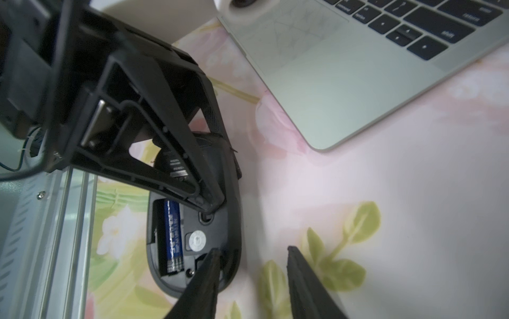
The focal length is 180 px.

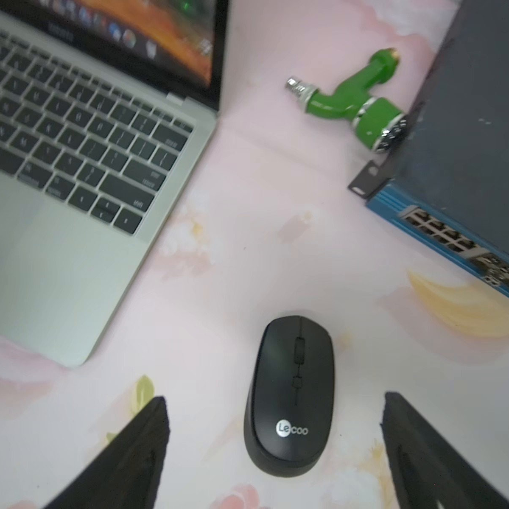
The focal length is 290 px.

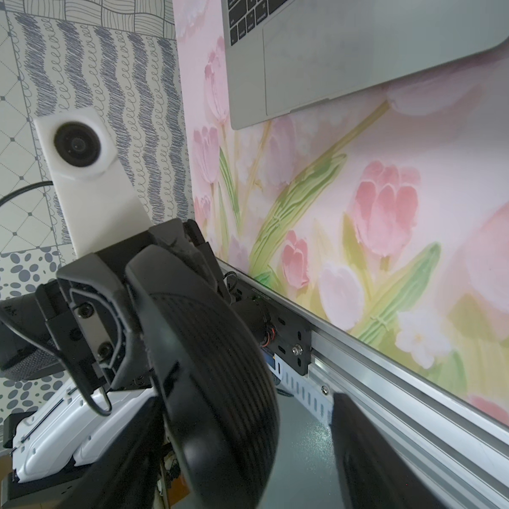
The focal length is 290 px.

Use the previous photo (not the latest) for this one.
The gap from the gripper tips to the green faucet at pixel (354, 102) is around twenty-five centimetres.
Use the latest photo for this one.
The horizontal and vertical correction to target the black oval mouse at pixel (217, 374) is one centimetre left and three centimetres up.
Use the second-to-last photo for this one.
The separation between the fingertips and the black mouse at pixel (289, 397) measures eleven centimetres.
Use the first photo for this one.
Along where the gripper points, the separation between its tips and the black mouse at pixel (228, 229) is one centimetre.
